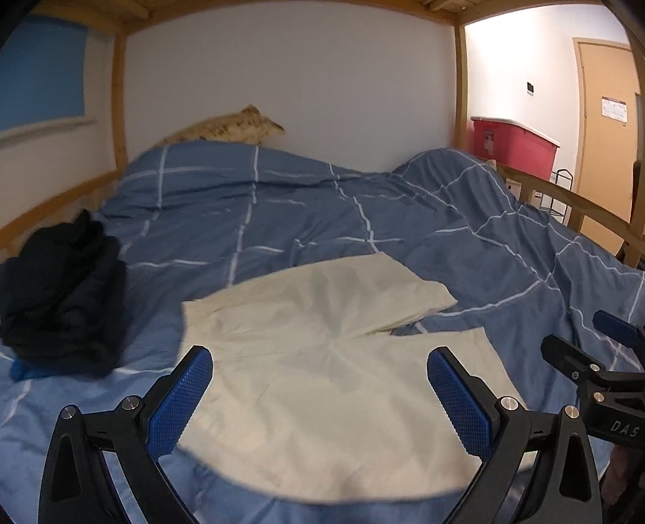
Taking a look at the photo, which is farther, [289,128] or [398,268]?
[289,128]

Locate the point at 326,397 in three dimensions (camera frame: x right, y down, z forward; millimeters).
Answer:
(4, 128, 223)

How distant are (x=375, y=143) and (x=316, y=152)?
0.305 meters

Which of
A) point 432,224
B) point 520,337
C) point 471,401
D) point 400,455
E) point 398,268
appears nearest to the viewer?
point 471,401

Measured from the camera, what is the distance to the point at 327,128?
1.158 meters

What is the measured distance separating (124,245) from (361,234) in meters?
0.603

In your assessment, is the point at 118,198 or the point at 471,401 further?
the point at 118,198

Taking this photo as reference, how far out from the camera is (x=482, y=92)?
1.069 metres

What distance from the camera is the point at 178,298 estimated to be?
386 mm

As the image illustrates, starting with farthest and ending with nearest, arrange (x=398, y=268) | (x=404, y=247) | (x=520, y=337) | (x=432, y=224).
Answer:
1. (x=432, y=224)
2. (x=404, y=247)
3. (x=398, y=268)
4. (x=520, y=337)

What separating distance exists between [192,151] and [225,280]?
0.587 meters

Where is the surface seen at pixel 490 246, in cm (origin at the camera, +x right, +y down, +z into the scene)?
(41.6, -4.4, 55.0)

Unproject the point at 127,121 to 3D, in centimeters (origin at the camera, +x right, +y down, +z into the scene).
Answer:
(-103.6, -76.8, 95.0)

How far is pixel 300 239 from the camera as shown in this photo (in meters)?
0.567

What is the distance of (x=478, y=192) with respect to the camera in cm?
79.0

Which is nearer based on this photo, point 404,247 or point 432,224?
point 404,247

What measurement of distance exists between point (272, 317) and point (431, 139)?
1333 millimetres

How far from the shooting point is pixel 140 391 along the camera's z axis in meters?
0.223

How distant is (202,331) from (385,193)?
0.772m

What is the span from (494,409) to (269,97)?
132.9 centimetres

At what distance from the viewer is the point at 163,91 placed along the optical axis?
3.039 feet

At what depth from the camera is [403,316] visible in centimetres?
33.7

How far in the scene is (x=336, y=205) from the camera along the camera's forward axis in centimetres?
73.2
